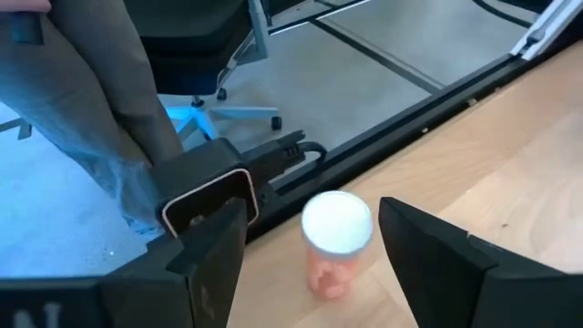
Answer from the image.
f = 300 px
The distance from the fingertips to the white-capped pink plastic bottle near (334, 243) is 0.5 in.
